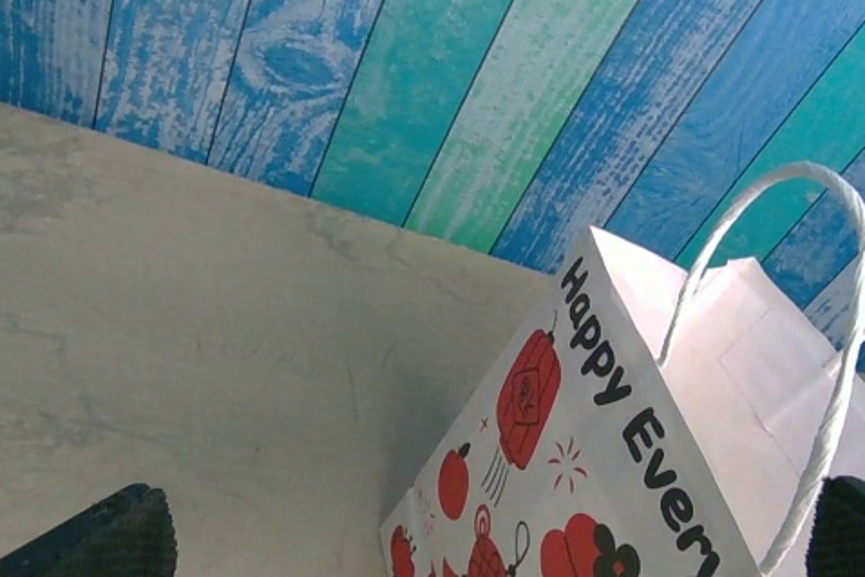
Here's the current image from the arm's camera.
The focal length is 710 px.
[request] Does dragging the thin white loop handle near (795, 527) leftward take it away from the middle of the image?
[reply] no
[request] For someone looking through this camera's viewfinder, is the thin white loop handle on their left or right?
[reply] right
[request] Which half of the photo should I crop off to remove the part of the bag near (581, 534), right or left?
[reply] right
